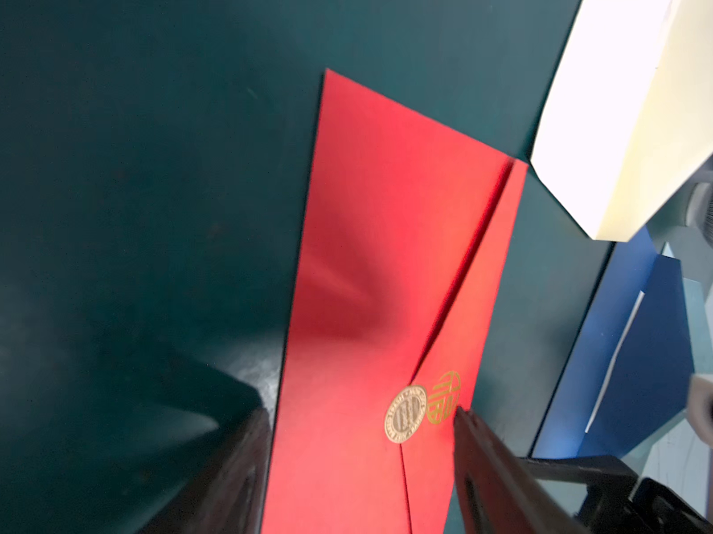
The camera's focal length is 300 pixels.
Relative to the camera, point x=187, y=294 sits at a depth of 78 millimeters.
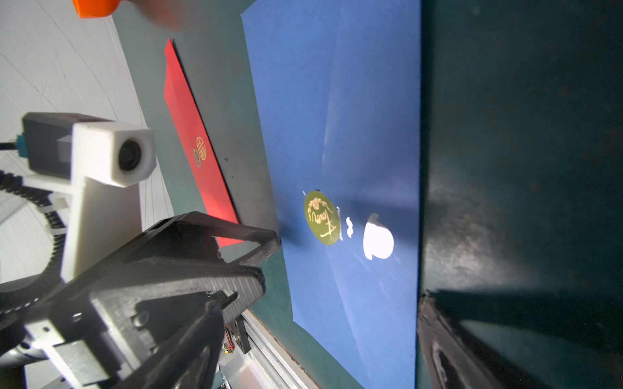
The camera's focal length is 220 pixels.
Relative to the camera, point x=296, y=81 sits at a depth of 116 millimeters.
